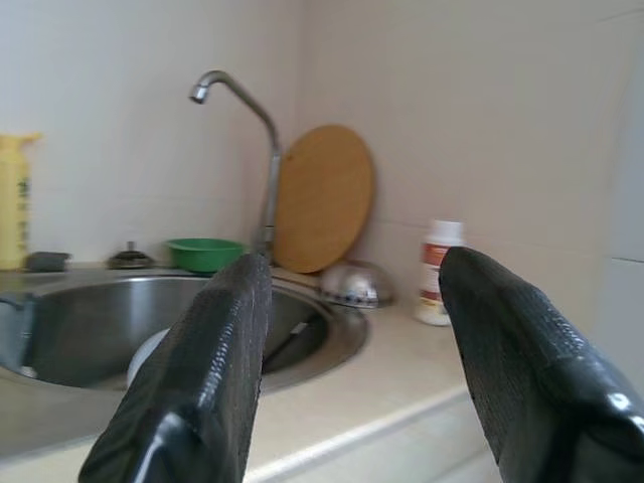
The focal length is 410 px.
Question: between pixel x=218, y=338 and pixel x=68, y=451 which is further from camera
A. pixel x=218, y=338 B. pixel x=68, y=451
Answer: B

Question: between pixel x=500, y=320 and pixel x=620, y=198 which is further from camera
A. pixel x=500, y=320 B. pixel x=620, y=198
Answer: B

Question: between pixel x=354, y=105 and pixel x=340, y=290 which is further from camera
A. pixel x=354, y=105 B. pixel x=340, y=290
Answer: A

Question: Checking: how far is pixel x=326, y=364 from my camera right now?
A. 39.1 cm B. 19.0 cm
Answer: A

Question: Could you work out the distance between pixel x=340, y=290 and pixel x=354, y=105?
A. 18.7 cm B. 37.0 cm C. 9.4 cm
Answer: B

